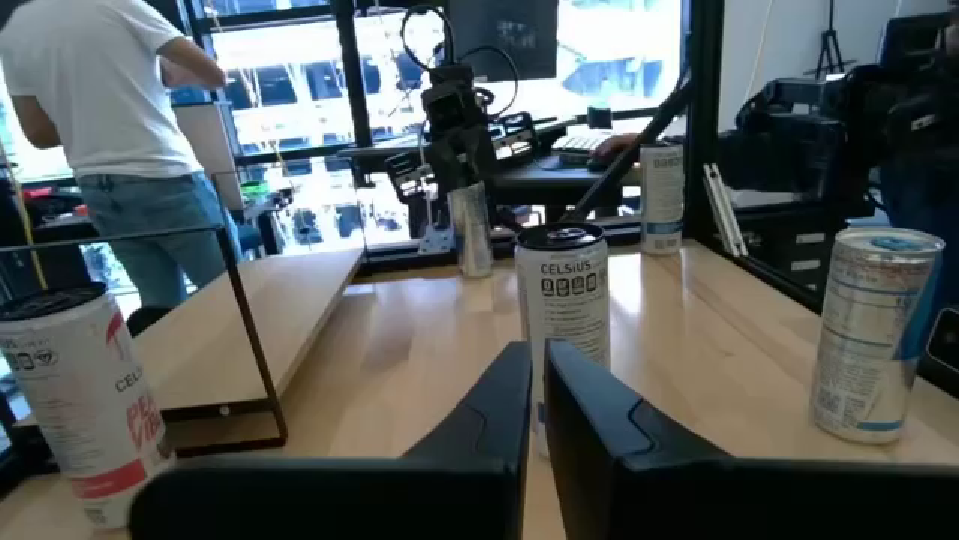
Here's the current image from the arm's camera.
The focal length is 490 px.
For the slim silver can at (x=561, y=249), what's the left/right correction for the gripper?
Answer: About 3.2 centimetres to the right, I think.
Work out how far the slim silver can at (x=561, y=249) is from the camera's viewpoint.
Answer: The camera is 27.2 centimetres from the slim silver can at (x=561, y=249).
